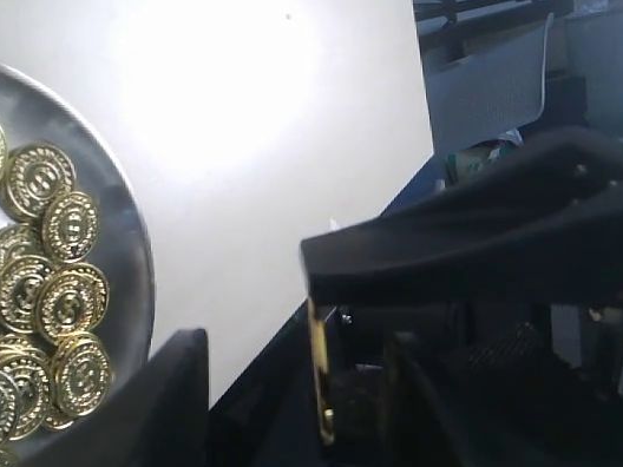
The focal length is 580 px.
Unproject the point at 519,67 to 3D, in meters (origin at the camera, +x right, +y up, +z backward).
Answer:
(0.450, 0.359, -1.269)

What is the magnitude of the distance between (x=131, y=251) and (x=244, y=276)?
11.4 centimetres

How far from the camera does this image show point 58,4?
0.280 m

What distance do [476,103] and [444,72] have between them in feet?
0.362

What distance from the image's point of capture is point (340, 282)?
126 mm

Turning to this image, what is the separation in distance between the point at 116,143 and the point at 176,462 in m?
0.248

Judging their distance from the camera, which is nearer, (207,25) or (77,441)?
(77,441)

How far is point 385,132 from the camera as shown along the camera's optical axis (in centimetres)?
68.7

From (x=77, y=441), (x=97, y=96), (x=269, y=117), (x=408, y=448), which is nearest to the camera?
(x=77, y=441)

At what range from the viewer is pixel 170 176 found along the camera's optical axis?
1.140ft

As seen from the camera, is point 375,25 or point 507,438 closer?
point 507,438

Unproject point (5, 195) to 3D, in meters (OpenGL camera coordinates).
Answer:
(-0.135, 0.017, -0.254)

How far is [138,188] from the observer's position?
1.060ft

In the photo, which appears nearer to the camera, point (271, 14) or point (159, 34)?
point (159, 34)

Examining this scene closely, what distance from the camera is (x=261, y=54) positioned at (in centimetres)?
44.5

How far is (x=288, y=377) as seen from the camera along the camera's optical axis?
47.1 centimetres

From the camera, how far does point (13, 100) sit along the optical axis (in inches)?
9.92

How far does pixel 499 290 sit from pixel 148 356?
248 mm

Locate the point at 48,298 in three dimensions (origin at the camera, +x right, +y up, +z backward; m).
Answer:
(-0.122, -0.030, -0.268)

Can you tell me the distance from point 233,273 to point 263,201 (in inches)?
2.65

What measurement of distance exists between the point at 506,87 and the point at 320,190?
889 mm

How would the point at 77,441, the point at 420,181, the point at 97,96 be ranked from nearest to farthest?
the point at 77,441, the point at 97,96, the point at 420,181

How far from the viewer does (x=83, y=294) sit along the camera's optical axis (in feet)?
0.936
